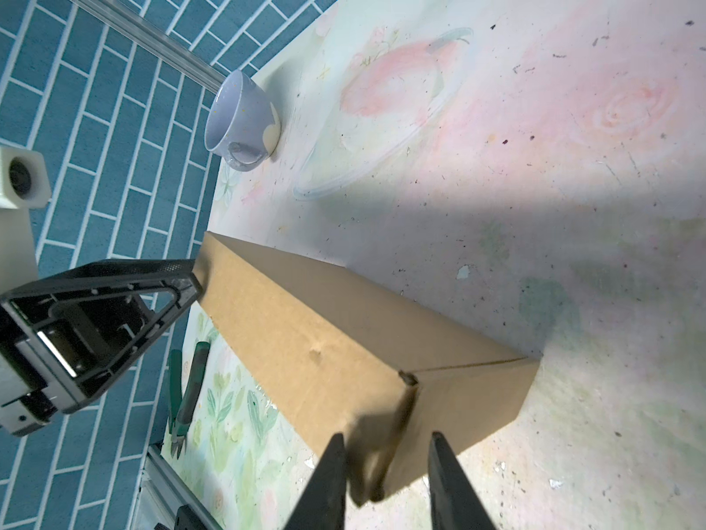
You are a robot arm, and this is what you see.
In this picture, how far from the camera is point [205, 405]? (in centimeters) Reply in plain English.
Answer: The camera depth at point [205, 405] is 49.3cm.
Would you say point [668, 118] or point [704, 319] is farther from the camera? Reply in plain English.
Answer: In terms of distance to the camera, between point [668, 118] and point [704, 319] the larger belongs to point [668, 118].
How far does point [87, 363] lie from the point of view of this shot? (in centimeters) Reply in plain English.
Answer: In this image, the depth of point [87, 363] is roughly 18.5cm.
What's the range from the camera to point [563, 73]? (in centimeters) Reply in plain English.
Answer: The distance between the camera and point [563, 73] comes out to 21.0cm.
